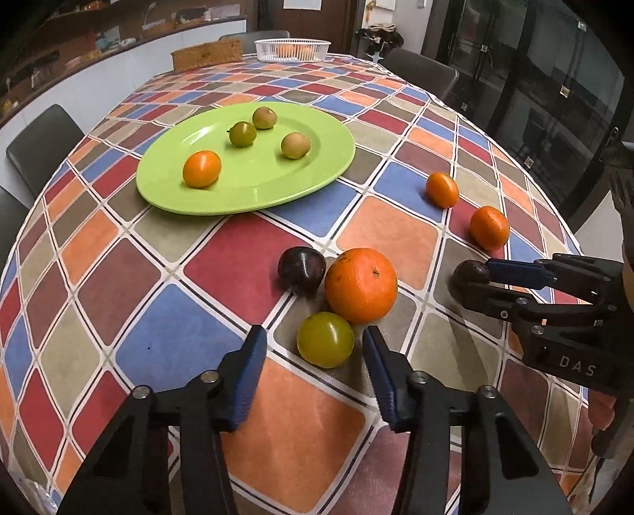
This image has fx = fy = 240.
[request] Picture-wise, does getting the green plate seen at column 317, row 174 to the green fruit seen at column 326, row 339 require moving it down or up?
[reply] down
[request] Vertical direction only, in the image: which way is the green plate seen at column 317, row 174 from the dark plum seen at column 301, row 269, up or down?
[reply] up
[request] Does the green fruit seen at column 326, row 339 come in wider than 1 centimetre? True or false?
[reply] True
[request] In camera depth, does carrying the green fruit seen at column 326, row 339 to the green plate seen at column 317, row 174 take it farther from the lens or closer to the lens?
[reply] farther
